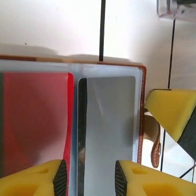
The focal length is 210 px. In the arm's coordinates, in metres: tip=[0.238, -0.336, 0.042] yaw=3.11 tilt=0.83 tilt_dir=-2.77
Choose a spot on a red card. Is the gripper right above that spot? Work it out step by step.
Red card: pixel (25, 124)
Spot straight below the gripper: (56, 151)
Offset right in the image ≈ -0.016 m
Offset up in the image ≈ 0.019 m
Image right, in the arm's axes = (cos(yaw), sin(yaw)) = (cos(3.11), sin(3.11)) = (-1.000, 0.032)
Image up, in the arm's axes = (-sin(yaw), cos(yaw)) = (-0.032, -1.000)
Move = offset right · image right + offset up · image up = -0.016 · (-1.000, 0.032) + 0.019 · (-0.032, -1.000) = (0.015, -0.020) m
Goal = tip + move = (0.238, -0.336) + (0.015, -0.020) = (0.253, -0.356) m
Length of the move = √(0.015² + (-0.020)²) = 0.025 m
Lined up (within 0.02 m)? 0.025 ≥ 0.02, so no
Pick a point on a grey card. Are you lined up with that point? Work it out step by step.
Grey card: pixel (110, 134)
Spot straight below the gripper: (56, 151)
Offset right in the image ≈ 0.045 m
Offset up in the image ≈ -0.003 m
Image right, in the arm's axes = (cos(yaw), sin(yaw)) = (cos(3.11), sin(3.11)) = (-1.000, 0.032)
Image up, in the arm's axes = (-sin(yaw), cos(yaw)) = (-0.032, -1.000)
Move = offset right · image right + offset up · image up = 0.045 · (-1.000, 0.032) + (-0.003) · (-0.032, -1.000) = (-0.045, 0.004) m
Goal = tip + move = (0.238, -0.336) + (-0.045, 0.004) = (0.193, -0.332) m
Length of the move = √((-0.045)² + 0.004²) = 0.045 m
Lined up (within 0.02 m)? 0.045 ≥ 0.02, so no
